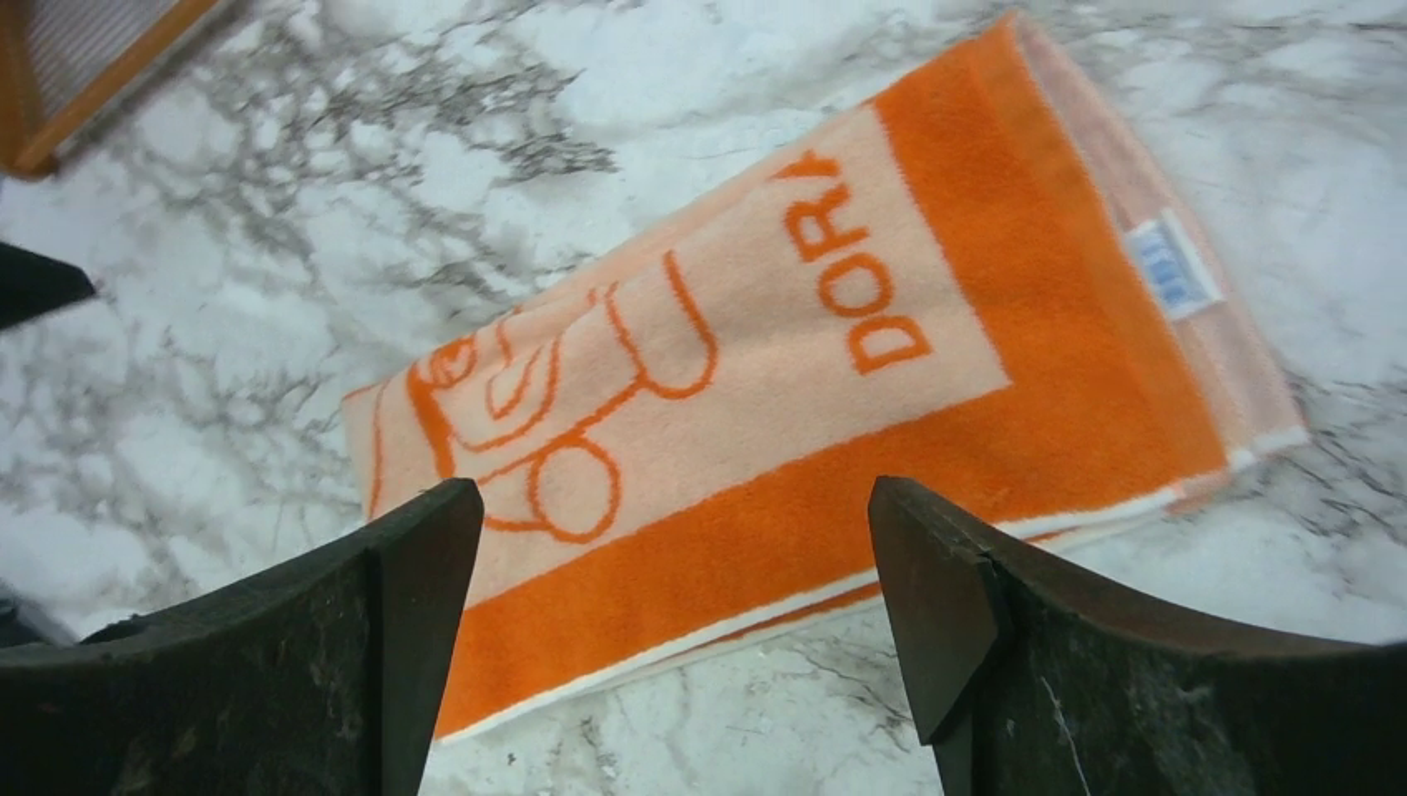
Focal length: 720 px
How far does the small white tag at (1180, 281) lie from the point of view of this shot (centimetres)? 23
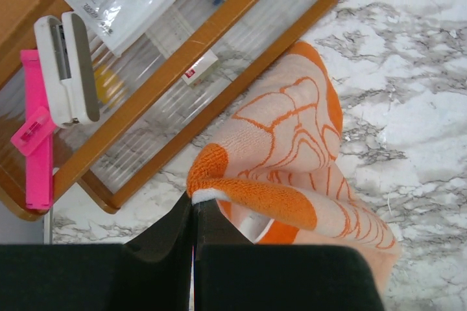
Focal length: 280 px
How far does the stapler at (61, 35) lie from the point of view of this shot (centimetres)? 26
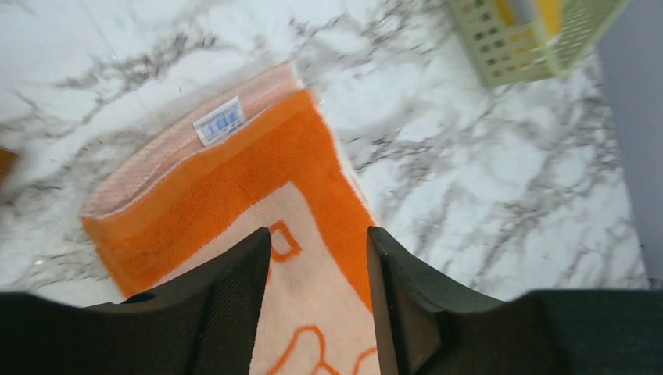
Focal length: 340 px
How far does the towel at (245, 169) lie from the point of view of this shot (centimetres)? 22
